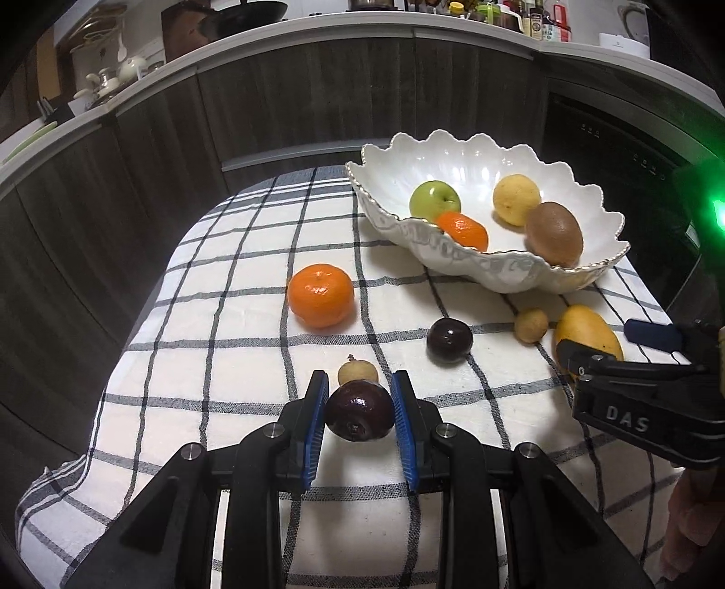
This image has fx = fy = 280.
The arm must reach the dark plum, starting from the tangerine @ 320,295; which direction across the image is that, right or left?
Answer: right
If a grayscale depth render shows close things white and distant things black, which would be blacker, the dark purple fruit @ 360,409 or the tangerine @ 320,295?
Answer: the tangerine
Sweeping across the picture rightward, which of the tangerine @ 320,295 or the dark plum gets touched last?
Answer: the dark plum
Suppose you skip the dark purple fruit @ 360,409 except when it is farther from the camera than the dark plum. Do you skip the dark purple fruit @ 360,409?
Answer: yes
